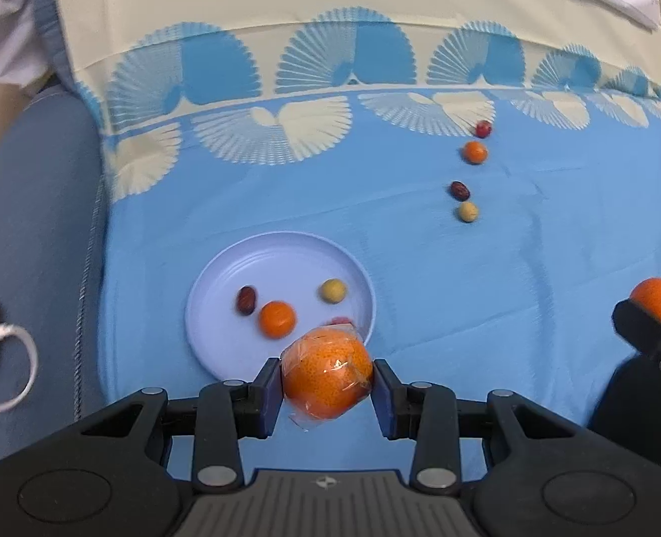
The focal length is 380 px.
camera distance difference the wrapped orange at (327, 379) vs the point at (383, 528) (cm): 8.0
depth of the plate at (220, 288) (cm): 40.9
the point at (253, 337) or the point at (477, 19) farther away: point at (477, 19)
